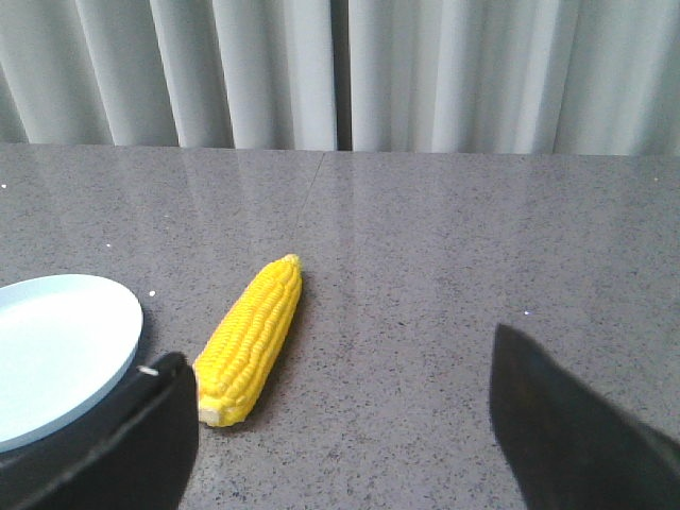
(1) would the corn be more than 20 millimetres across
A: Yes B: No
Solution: A: Yes
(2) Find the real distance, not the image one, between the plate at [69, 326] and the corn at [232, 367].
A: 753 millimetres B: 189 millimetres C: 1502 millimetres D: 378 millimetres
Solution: B: 189 millimetres
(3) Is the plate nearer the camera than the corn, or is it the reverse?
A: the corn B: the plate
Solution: A: the corn
